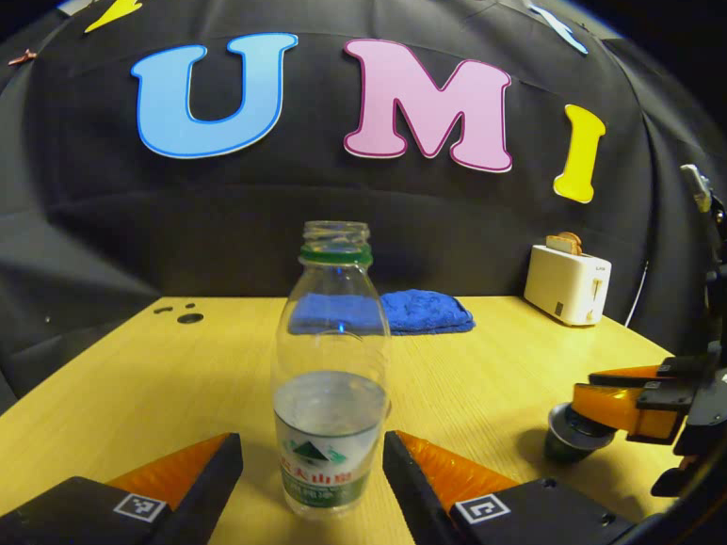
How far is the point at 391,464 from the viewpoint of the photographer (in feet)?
0.41

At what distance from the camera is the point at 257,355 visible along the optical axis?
395 mm

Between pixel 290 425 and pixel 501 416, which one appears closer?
pixel 290 425

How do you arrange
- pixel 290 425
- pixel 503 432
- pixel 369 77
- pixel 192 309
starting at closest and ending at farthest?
pixel 290 425 → pixel 503 432 → pixel 369 77 → pixel 192 309

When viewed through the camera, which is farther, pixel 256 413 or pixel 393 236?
pixel 393 236

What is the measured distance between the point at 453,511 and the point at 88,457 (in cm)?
32.0

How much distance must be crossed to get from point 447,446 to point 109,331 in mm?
719

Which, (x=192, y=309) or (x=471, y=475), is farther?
(x=192, y=309)

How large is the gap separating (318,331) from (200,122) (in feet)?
1.74

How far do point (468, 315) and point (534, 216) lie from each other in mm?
355

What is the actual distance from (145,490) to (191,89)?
0.63 m

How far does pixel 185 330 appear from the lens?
447 mm

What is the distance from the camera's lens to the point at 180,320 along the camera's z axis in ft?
1.59

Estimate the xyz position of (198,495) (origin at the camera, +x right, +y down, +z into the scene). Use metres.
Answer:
(-0.058, 0.094, 0.069)

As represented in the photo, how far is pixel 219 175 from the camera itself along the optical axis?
1.583 feet

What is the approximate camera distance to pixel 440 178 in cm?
56.0

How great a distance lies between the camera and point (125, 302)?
1.743 feet

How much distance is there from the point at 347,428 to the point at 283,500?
0.437 feet

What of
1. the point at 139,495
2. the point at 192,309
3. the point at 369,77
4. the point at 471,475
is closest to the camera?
the point at 139,495

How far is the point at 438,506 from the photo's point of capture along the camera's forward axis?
0.07m

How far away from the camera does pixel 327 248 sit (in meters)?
0.12

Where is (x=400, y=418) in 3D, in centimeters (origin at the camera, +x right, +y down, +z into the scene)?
(4.5, 17.2, 28.3)

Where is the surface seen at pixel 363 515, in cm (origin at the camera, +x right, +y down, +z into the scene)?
(1.0, 20.5, 15.7)
